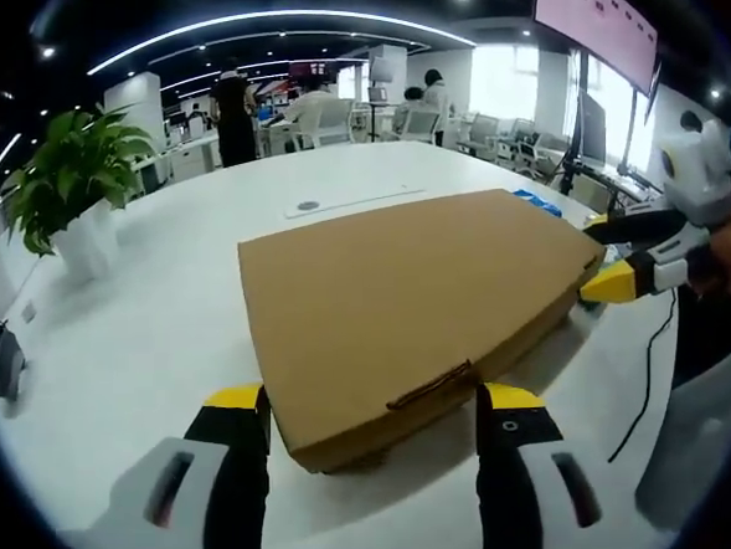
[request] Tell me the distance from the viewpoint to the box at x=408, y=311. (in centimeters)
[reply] 12.4
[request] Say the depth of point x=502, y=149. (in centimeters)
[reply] 363.6
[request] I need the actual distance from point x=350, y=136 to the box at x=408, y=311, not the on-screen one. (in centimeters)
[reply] 257.4
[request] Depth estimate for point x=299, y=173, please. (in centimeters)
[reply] 65.1
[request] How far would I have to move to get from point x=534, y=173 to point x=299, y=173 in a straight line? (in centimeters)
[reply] 412.0
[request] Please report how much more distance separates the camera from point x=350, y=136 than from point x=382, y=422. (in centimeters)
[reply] 221.2
